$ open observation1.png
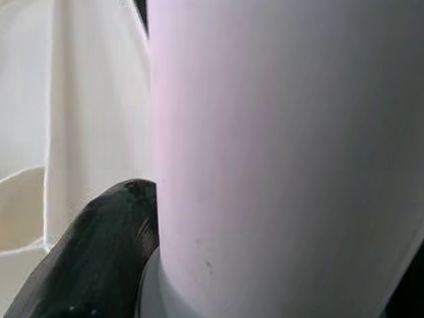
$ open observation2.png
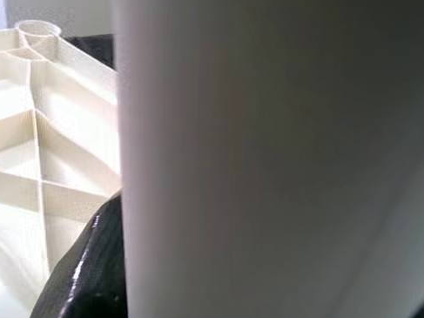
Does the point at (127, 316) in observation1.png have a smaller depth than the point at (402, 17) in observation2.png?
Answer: No
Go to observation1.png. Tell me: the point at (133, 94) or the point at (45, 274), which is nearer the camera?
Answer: The point at (45, 274)
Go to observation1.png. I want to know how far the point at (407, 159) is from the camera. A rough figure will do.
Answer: Approximately 2 inches
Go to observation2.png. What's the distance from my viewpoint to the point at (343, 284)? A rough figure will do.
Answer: Approximately 2 inches
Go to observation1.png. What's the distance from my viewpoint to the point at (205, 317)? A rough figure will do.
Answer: Approximately 2 inches
